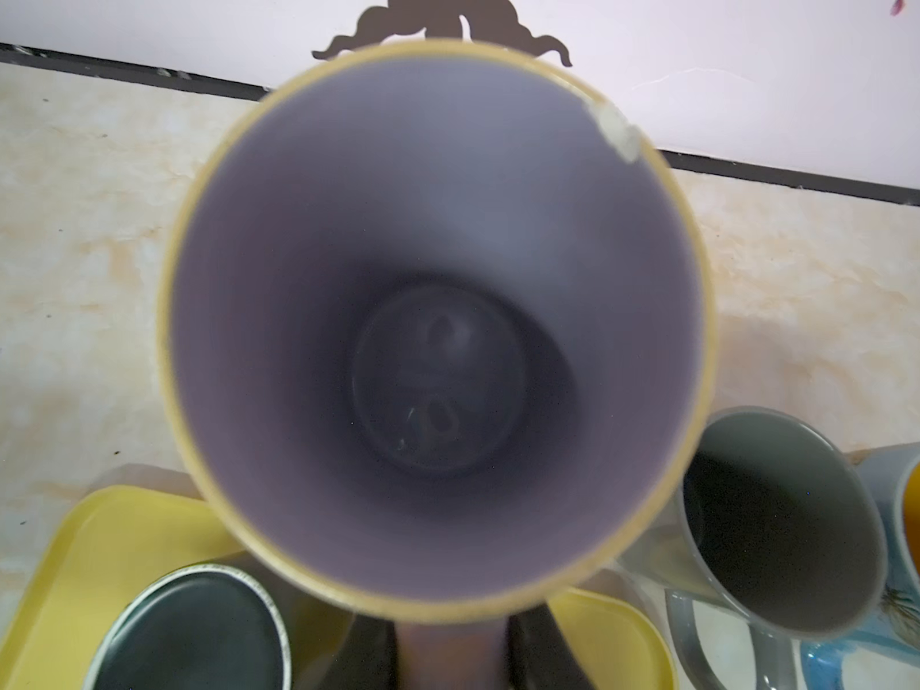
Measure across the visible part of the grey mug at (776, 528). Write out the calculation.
Real size ≈ 12.2 cm
Edges: (671, 633), (846, 460)
Apparent size = sqrt((846 - 671)^2 + (633 - 460)^2) = 246 px
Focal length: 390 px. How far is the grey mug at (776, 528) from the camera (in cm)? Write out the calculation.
Distance from the camera = focal length * real size / apparent size = 390 * 12.2 / 246 = 19.3 cm
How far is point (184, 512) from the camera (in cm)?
25.5
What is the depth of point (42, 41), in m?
0.435
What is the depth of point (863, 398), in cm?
28.6
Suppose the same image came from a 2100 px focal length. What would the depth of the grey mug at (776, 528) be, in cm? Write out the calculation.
Distance from the camera = focal length * real size / apparent size = 2100 * 12.2 / 246 = 104.1 cm
